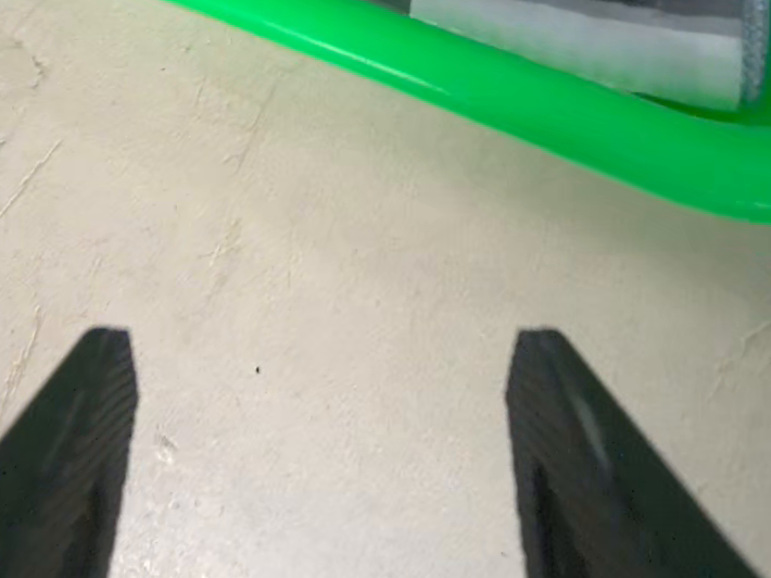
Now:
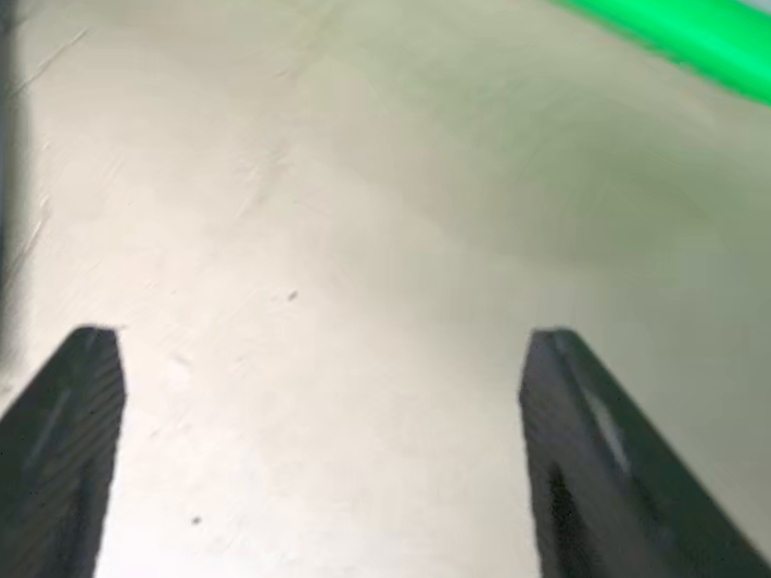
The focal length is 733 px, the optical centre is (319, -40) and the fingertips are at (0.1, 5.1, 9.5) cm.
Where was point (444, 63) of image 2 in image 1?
[375, 125]
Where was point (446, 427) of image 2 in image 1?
[407, 480]
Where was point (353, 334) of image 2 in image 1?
[315, 398]
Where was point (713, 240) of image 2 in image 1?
[644, 261]
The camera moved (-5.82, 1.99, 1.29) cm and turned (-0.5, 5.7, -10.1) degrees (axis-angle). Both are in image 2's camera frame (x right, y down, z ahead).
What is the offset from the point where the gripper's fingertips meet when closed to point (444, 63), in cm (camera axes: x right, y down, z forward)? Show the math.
Match in image 1: (375, 125)
Lens distortion: small
Without the rotation = (375, 125) rotated by (0.5, -5.7, 10.1) degrees = (273, 119)
Shift in x = 273 - 444 = -171 px
Pixels from centre = 273 - 319 = -46 px
Depth = (focal length · move right - pixels from centre · move ahead) / shift = (733 · (-5.82) - (-46) · 1.29) / (-171) = (-4266.06 - (-59.34)) / (-171) = -4206.72 / (-171) = 24.6 cm
Right of the camera ≈ 4.2 cm
Down from the camera ≈ 3.2 cm
Offset = (right, down, depth) - fingertips = (4.2, 3.2, 24.6) - (0.1, 5.1, 9.5) = (4.1, -1.9, 15.1) cm
Would closing now pinch that exact spot? no
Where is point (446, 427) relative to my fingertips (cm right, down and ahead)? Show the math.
Match in image 1: (407, 480)
Lens distortion: small
Without the rotation = (407, 480) rotated by (0.5, -5.7, 10.1) degrees = (243, 471)
Shift in x = 243 - 446 = -203 px
Pixels from centre = 243 - 319 = -76 px
Depth = (focal length · move right - pixels from centre · move ahead) / shift = (733 · (-5.82) - (-76) · 1.29) / (-203) = (-4266.06 - (-98.04)) / (-203) = -4168.02 / (-203) = 20.5 cm
Right of the camera ≈ 3.5 cm
Down from the camera ≈ 12.2 cm
Offset = (right, down, depth) - fingertips = (3.5, 12.2, 20.5) - (0.1, 5.1, 9.5) = (3.4, 7.1, 11.0) cm
Would closing now pinch that exact spot? no
